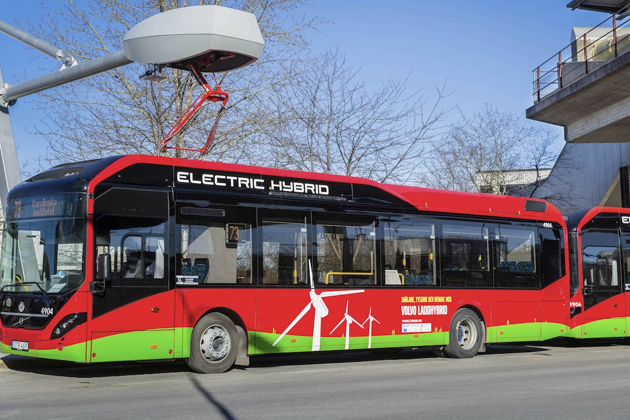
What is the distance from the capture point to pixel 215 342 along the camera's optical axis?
1319 cm

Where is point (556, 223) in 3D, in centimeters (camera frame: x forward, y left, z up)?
(1922, -565, -32)

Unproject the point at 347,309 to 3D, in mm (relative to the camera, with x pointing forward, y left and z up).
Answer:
(14939, -584, -1812)

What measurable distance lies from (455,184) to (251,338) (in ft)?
117

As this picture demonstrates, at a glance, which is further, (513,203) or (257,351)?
(513,203)

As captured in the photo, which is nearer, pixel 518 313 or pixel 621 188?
pixel 518 313

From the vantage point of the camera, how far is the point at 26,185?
12642 mm

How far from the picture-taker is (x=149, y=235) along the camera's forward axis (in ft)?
40.4

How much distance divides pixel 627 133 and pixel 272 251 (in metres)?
20.5

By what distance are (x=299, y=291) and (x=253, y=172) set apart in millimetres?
2229

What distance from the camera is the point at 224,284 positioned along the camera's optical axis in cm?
1319

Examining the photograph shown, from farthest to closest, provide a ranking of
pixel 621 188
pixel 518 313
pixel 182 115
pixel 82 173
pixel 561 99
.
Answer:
1. pixel 621 188
2. pixel 561 99
3. pixel 182 115
4. pixel 518 313
5. pixel 82 173

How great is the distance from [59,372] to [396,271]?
651 centimetres

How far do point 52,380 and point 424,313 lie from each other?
740 cm

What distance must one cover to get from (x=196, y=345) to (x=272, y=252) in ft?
6.89

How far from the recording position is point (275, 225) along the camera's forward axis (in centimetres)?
1397

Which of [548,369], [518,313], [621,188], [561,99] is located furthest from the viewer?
[621,188]

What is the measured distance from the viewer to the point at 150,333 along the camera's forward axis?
1226 cm

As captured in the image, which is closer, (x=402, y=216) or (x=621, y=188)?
(x=402, y=216)

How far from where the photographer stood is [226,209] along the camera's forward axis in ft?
43.8

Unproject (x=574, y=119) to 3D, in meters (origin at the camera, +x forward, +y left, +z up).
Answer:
(30.83, -9.75, 3.38)

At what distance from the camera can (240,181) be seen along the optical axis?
13697 mm

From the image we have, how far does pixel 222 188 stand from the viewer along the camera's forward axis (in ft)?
43.9
